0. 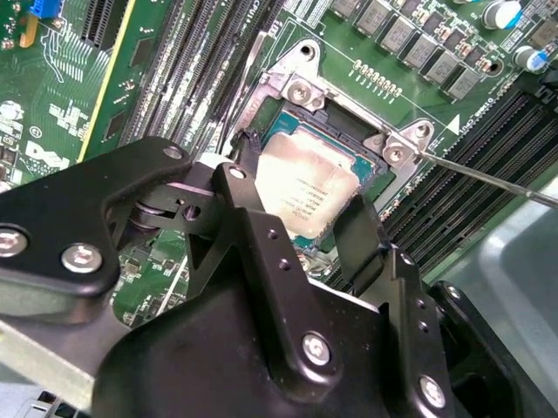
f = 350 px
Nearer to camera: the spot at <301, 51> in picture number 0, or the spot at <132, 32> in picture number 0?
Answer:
the spot at <132, 32> in picture number 0
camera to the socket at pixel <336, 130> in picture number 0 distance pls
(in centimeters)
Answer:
14.0 centimeters
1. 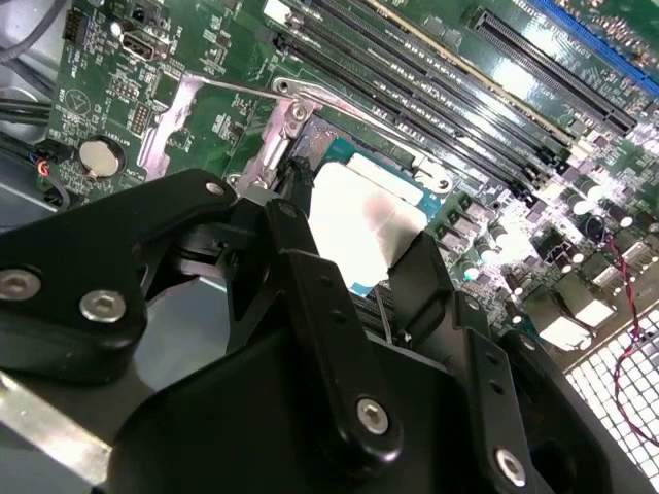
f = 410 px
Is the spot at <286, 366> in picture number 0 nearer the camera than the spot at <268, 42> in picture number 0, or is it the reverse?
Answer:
the spot at <286, 366> in picture number 0
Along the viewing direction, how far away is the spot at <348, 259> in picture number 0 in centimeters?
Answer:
14.0 centimeters
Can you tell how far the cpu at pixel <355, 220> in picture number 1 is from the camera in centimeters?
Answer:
15.0 centimeters
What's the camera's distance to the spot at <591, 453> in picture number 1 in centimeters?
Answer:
8.5 centimeters
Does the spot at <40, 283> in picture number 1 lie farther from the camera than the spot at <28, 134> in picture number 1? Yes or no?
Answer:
no
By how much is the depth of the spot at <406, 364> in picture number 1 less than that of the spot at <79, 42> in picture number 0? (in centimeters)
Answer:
4.0 centimeters
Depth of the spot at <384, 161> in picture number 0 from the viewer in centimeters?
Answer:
14.6 centimeters
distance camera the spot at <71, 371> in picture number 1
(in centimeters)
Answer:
6.0 centimeters
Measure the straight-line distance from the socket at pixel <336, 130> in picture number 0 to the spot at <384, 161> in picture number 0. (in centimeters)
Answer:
2.5 centimeters
